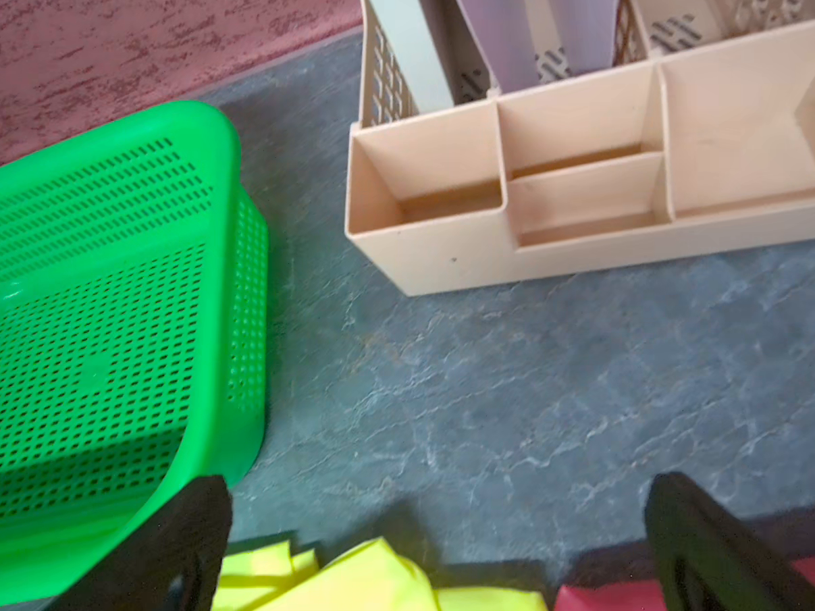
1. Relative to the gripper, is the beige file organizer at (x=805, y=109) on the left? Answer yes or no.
no
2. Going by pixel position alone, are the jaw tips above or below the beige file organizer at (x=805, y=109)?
The jaw tips appear below the beige file organizer at (x=805, y=109) in the camera image.
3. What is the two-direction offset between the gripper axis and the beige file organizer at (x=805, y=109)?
It's 19.4 cm to the right and 4.2 cm up in the gripper's frame.
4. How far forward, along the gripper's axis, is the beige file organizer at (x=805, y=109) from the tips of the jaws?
18.1 cm from the fingertips.
